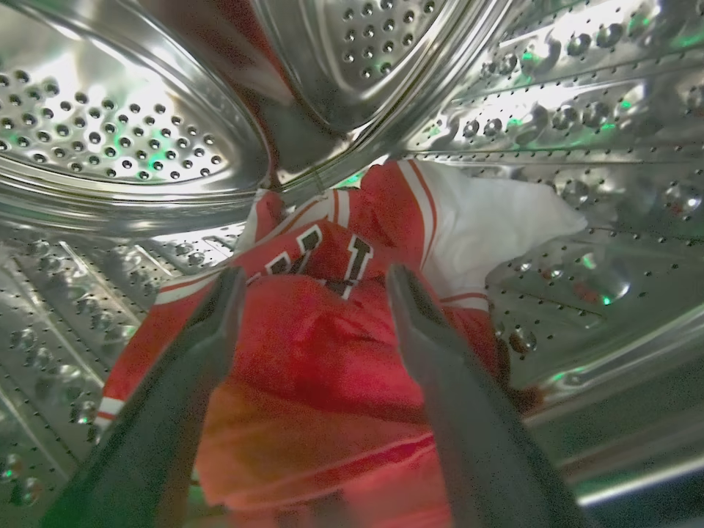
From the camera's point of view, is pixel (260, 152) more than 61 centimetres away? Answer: no
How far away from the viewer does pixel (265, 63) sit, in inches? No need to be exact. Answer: 11 inches
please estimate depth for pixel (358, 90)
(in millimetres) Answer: 316 millimetres
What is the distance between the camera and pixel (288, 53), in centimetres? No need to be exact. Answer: 28 centimetres
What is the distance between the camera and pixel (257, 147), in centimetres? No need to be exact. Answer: 33 centimetres
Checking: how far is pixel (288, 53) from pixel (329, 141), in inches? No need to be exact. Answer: 3 inches
